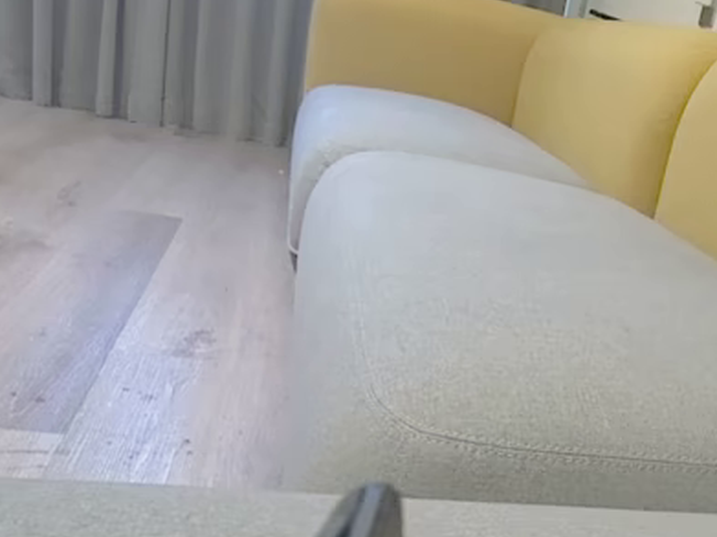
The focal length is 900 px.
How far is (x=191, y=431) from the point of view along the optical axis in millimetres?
1258

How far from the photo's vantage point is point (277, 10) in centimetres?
353.4

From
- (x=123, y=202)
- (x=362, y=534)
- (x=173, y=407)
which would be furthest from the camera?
(x=123, y=202)

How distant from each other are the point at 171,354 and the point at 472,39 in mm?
1574

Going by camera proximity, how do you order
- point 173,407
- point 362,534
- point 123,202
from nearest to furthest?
point 362,534
point 173,407
point 123,202

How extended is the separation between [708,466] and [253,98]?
3.17 meters

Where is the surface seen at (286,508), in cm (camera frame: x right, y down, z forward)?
(-3.0, 10.0, 38.1)

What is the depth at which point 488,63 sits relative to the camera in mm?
2721

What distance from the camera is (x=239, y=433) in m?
1.26

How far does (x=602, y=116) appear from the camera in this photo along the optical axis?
193.7 centimetres

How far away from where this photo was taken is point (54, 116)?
3338mm

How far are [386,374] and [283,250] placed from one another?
62.30 inches

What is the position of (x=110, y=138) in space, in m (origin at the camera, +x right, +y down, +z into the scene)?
(-0.741, -0.384, 3.145)

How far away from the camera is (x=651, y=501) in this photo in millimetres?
556

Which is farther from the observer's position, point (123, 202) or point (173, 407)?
point (123, 202)

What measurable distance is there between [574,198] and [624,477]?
2.928ft

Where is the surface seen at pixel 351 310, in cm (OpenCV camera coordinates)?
(-0.5, 3.6, 79.2)

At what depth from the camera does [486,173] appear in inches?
56.48

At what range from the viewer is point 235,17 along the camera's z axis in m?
3.54

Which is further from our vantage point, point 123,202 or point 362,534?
point 123,202

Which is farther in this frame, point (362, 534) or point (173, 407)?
point (173, 407)

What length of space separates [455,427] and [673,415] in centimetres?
16.0

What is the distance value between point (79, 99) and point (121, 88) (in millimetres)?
146
